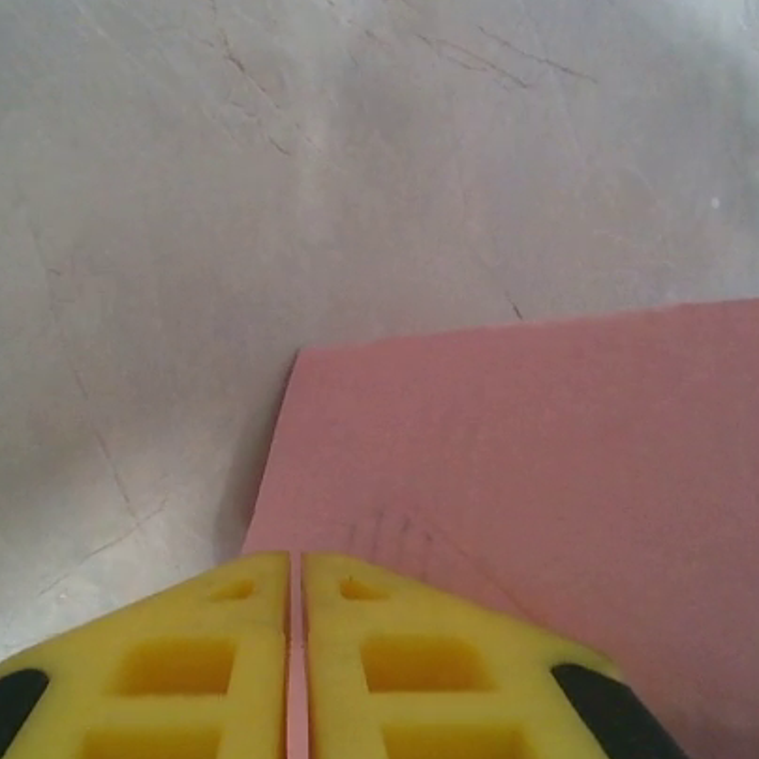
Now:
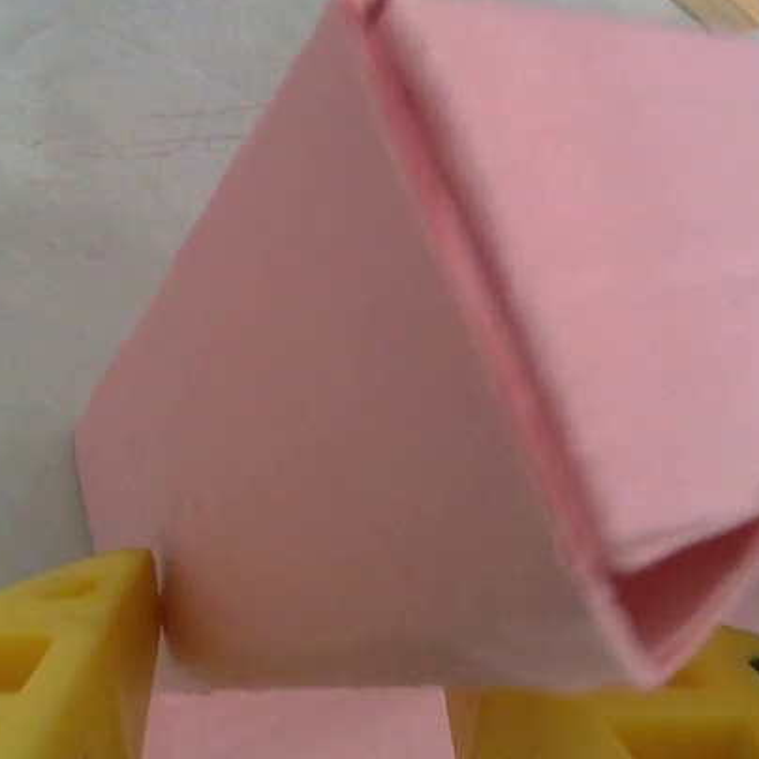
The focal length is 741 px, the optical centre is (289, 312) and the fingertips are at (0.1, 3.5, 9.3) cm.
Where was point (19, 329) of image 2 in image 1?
[308, 175]
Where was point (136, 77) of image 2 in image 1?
out of view
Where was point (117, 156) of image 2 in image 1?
[437, 49]
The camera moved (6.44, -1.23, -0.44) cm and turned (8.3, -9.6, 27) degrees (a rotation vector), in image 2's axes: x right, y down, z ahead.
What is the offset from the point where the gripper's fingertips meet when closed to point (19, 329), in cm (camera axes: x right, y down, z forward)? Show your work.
Match in image 1: (308, 175)
Lens distortion: small
With the camera's turn undone = (308, 175) rotated by (-8.3, 9.6, -27) degrees = (388, 257)
Disparity in x = 388 - 19 = 369 px
Pixels from centre = 388 - 289 = 99 px
Depth = (focal length · move right - pixels from centre · move ahead) / disparity = (741 · 6.44 - 99 · (-0.44)) / 369 = (4772.04 - (-43.56)) / 369 = 4815.6 / 369 = 13.1 cm
Right of the camera = (x - centre x) · depth / focal length = (19 - 289) · 13.1 / 741 = -4.8 cm
Down from the camera = (y - centre y) · depth / focal length = (329 - 312) · 13.1 / 741 = 0.3 cm
From the fingertips = (right, down, depth) - fingertips = (-4.8, 0.3, 13.1) - (0.1, 3.5, 9.3) = (-4.9, -3.2, 3.8) cm
If I closed now, would that point be between the fingertips? no
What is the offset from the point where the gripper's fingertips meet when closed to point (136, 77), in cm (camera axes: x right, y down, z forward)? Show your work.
Match in image 1: out of view, so can't triangulate
Estimated depth ≈ 15.4 cm
Right of the camera = (x - centre x) · depth / focal length = (136 - 289) · 15.4 / 741 = -3.2 cm
Down from the camera = (y - centre y) · depth / focal length = (77 - 312) · 15.4 / 741 = -4.9 cm
From the fingertips = (right, down, depth) - fingertips = (-3.2, -4.9, 15.4) - (0.1, 3.5, 9.3) = (-3.3, -8.4, 6.1) cm
If I closed now, would that point be between the fingertips? no
